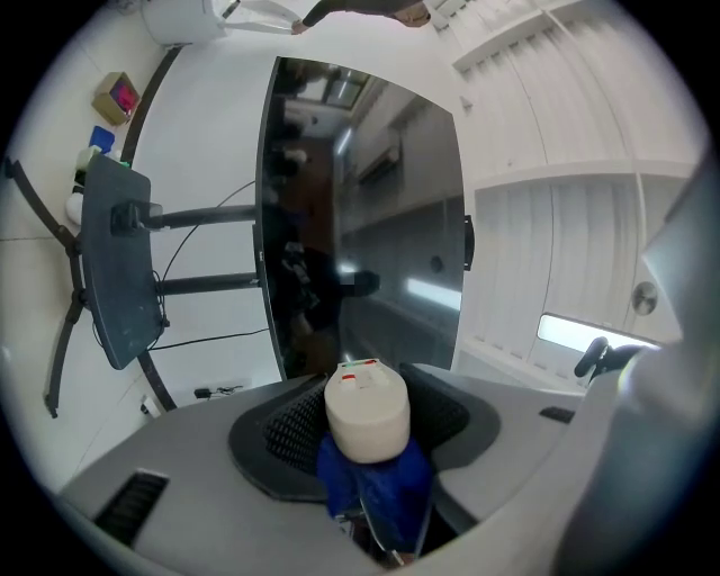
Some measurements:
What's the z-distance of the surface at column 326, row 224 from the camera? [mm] About 394 millimetres.
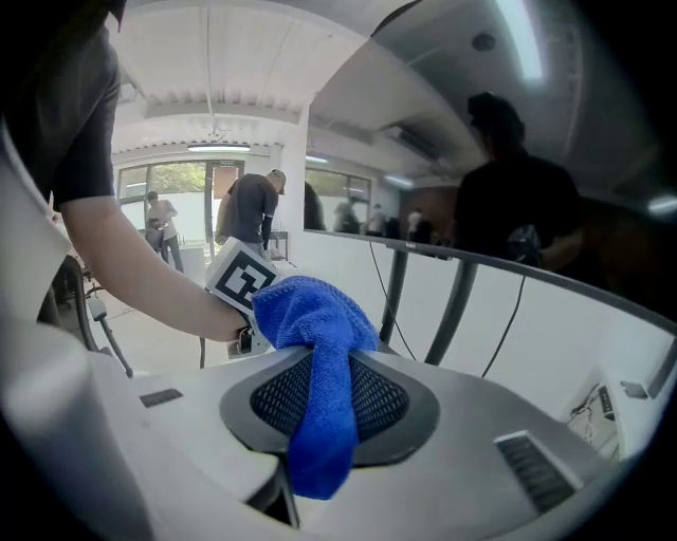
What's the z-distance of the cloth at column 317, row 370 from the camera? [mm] About 92 millimetres.
